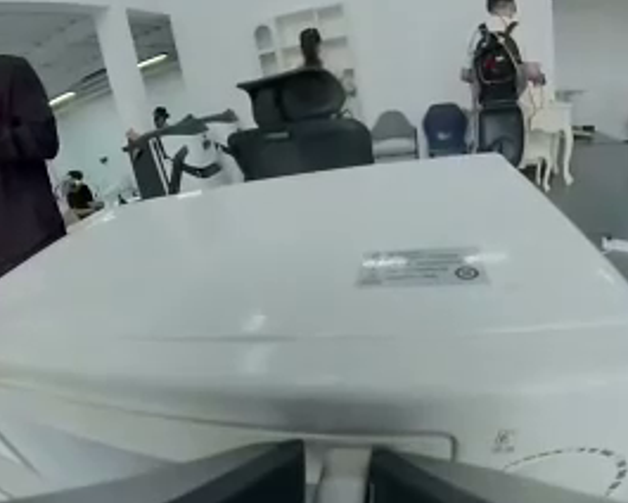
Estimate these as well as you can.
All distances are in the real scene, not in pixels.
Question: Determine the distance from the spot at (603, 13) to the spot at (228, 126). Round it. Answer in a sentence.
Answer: Between the spot at (603, 13) and the spot at (228, 126), the distance is 6.5 metres.

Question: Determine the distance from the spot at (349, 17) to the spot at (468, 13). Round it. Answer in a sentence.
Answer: Between the spot at (349, 17) and the spot at (468, 13), the distance is 1.2 metres.

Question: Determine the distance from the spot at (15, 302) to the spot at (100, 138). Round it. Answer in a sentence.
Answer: Between the spot at (15, 302) and the spot at (100, 138), the distance is 8.9 metres.

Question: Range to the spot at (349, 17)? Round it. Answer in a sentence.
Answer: The z-distance from the camera to the spot at (349, 17) is 3.3 metres.

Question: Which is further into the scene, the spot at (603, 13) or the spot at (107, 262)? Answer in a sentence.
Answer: Of the two, the spot at (603, 13) and the spot at (107, 262), the farther is the spot at (603, 13).

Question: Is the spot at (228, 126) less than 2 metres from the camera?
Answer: Nope.

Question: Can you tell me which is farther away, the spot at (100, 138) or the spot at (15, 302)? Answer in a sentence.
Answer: Of the spot at (100, 138) and the spot at (15, 302), the one farther from the camera is the spot at (100, 138).

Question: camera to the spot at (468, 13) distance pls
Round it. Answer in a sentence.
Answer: In this image, the depth of the spot at (468, 13) is roughly 3.1 metres.

